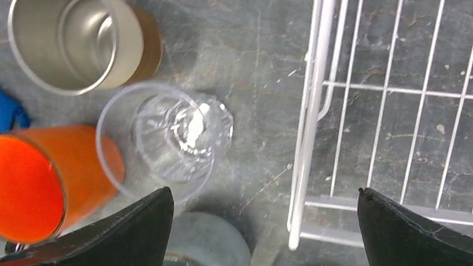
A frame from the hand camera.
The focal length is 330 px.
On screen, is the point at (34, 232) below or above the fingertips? Below
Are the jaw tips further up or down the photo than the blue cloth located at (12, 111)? Down
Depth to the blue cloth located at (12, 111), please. 31.6cm
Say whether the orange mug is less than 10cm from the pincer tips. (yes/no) No
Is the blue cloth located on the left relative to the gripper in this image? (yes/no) Yes
